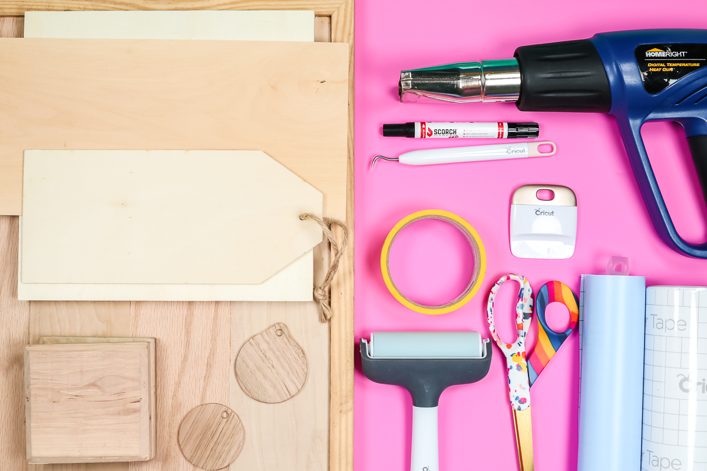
distance from the roll of masking tape @ column 471, row 243 to the heat gun metal nozzle @ column 463, row 82 - 14cm
depth to the round wooden disc ornament @ column 271, row 365 - 49cm
depth to the roll of masking tape @ column 471, row 243 - 48cm
depth reading for the point at column 542, row 13 - 52cm
the square wood block @ column 89, row 400 distance to camera - 47cm
estimated depth of the point at column 135, row 5 - 49cm
